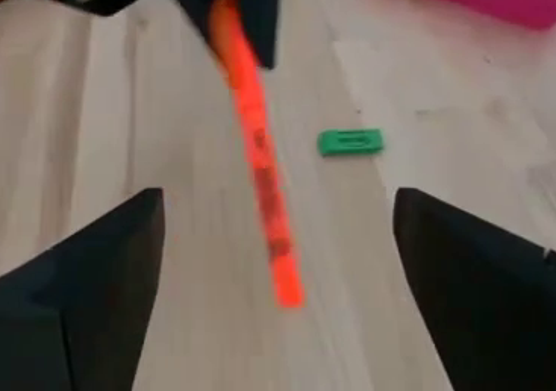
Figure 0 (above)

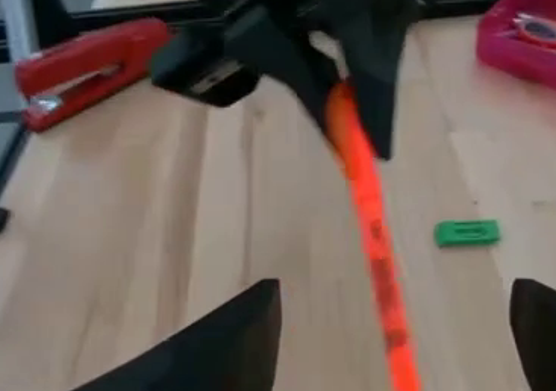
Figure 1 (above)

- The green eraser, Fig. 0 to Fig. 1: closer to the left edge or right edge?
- Right edge.
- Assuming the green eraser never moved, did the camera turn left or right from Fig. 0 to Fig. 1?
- Left.
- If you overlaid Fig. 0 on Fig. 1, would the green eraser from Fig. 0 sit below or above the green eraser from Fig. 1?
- Above.
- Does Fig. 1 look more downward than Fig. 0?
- No.
